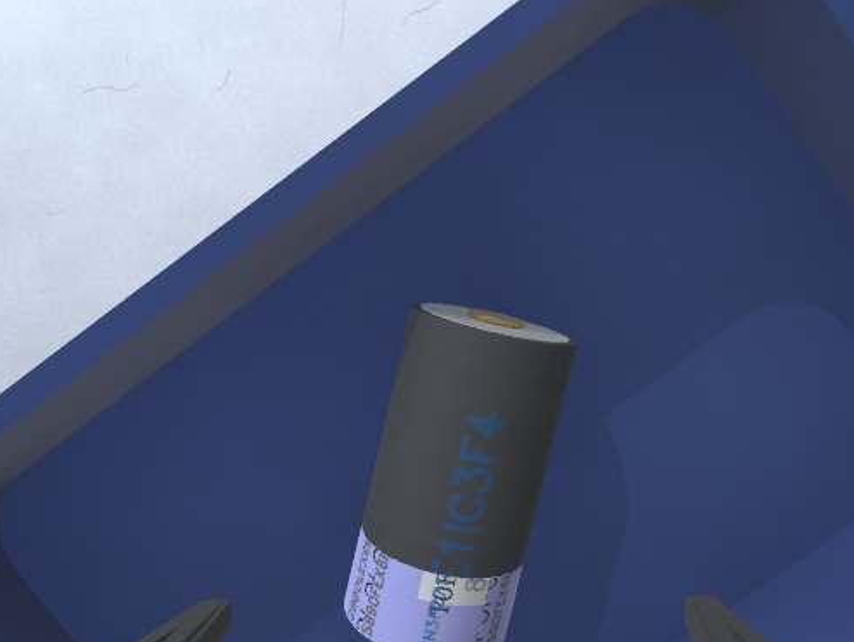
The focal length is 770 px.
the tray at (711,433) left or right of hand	right
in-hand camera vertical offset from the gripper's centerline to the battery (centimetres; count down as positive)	-1.3
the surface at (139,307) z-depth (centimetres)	12.6
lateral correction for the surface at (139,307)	left
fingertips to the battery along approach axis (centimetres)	2.2
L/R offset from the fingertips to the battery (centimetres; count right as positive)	-0.2
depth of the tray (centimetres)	16.8
